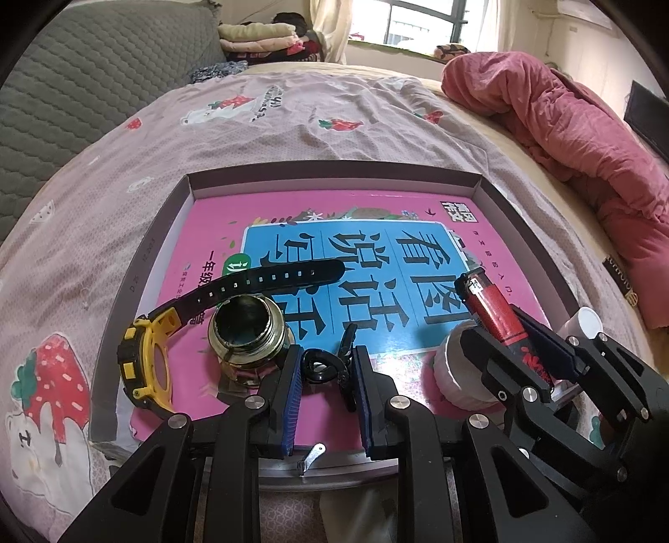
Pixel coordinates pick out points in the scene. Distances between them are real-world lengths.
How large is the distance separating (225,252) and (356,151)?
0.706ft

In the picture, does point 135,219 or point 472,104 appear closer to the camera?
point 135,219

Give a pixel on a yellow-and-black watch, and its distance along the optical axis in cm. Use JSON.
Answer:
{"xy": [146, 368], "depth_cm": 8.6}

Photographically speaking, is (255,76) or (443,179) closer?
(443,179)

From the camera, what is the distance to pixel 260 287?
0.487ft

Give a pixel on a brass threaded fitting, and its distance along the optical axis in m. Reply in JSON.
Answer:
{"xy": [247, 329], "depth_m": 0.113}

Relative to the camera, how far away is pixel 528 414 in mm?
63

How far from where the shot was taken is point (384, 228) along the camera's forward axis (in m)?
0.199

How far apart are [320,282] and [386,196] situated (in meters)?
0.123

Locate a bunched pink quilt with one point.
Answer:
[564, 125]

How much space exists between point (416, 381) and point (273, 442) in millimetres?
88

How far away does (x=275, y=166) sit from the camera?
20.9 centimetres

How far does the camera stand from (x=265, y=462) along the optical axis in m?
0.091

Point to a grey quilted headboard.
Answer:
[84, 84]

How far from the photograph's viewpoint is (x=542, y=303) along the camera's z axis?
15.7cm

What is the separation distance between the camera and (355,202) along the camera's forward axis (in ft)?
0.718

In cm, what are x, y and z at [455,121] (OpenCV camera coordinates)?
(24.8, -32.6, 38.9)

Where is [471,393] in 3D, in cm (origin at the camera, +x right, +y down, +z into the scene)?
(7.1, 5.4, 10.8)

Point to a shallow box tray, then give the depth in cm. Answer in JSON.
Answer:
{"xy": [334, 171], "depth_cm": 21.8}

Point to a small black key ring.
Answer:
(318, 368)

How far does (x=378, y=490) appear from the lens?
98mm

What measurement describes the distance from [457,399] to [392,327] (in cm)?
5.6

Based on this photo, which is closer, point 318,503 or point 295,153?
point 318,503
